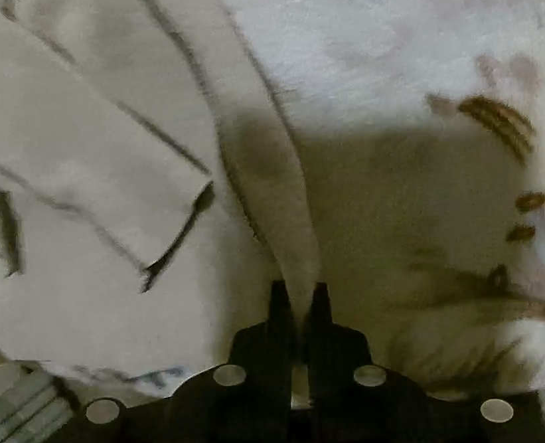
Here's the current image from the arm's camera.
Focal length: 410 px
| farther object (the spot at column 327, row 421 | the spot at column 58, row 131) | the spot at column 58, row 131 |
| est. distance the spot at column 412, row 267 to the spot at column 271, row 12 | 0.074 meters |
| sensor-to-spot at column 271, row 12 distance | 0.091 meters |
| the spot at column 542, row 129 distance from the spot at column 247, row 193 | 0.076 meters |
